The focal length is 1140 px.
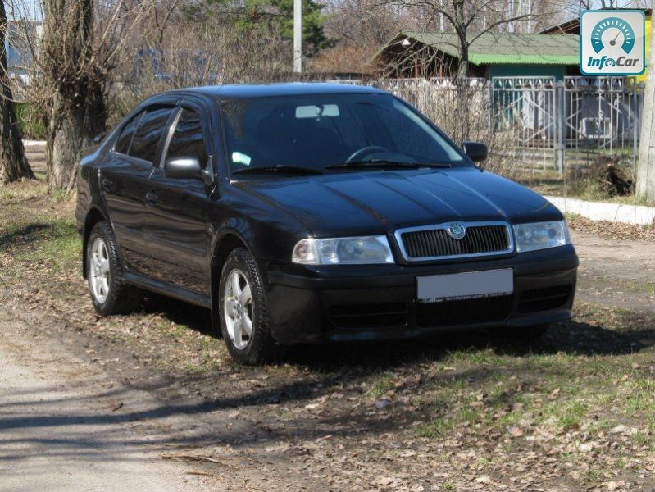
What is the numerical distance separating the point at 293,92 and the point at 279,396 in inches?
95.2

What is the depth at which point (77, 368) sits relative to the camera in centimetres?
722

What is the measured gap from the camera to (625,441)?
4.97 m

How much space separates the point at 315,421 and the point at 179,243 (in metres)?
2.18

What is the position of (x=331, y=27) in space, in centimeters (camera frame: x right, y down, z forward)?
(21, -1140, 5934)

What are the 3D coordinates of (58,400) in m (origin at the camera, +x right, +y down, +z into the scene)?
(-1.52, 0.87, 6.42)

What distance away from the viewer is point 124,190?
27.7 ft

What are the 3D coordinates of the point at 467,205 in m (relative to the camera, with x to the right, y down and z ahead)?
(0.81, -0.23, 6.56)

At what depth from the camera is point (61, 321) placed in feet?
28.8

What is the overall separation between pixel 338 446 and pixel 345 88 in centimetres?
333

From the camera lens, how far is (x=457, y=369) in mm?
6375

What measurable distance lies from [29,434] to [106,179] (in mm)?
3366

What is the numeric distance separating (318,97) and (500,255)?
78.1 inches

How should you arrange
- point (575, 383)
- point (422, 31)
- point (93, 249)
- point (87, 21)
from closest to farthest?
point (575, 383) → point (93, 249) → point (87, 21) → point (422, 31)

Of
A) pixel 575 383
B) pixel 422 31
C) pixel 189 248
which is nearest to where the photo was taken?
pixel 575 383

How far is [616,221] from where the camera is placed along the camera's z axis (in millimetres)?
13805

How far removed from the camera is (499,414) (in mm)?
5527

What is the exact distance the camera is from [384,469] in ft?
16.4

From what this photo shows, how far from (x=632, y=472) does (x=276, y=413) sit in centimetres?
202

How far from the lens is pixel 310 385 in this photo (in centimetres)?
645

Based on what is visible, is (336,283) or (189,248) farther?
(189,248)

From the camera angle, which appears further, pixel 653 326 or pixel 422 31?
pixel 422 31
